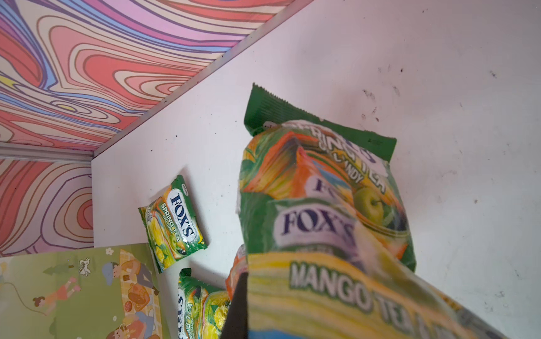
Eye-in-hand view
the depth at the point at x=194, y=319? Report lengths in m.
Close to 0.329 meters.

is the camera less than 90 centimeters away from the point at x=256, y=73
yes

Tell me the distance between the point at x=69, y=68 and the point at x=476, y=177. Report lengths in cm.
About 61.2 centimeters.

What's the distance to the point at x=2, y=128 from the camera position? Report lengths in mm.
Depth: 456 millimeters.

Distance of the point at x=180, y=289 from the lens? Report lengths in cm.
Roughly 35.2 centimeters from the viewpoint.

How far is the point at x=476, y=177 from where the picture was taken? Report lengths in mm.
It's about 220 millimeters away.

